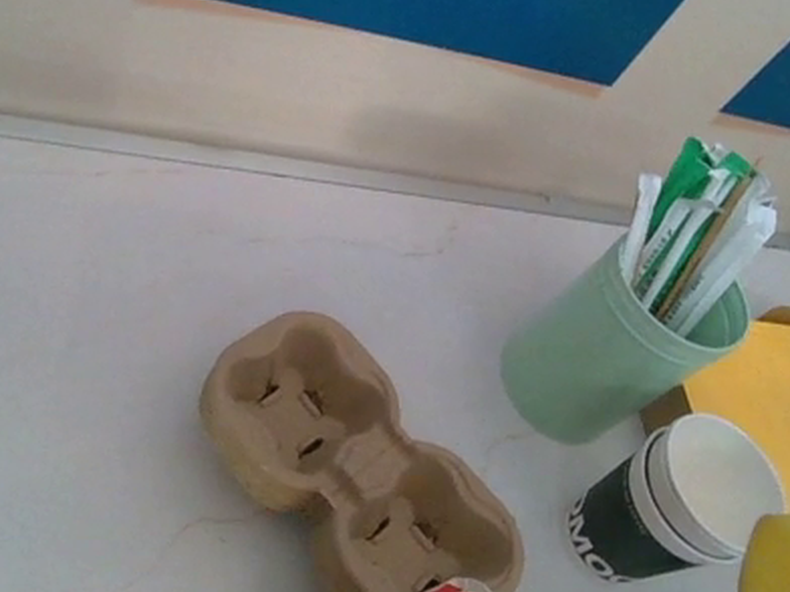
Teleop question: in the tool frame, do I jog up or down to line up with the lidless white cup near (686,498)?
down
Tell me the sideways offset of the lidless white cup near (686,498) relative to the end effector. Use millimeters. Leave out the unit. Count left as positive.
-204
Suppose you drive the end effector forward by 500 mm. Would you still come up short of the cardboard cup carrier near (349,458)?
nope
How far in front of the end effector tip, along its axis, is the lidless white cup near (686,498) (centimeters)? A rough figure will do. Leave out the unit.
29
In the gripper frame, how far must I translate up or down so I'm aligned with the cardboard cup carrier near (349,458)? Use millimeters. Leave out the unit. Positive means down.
228
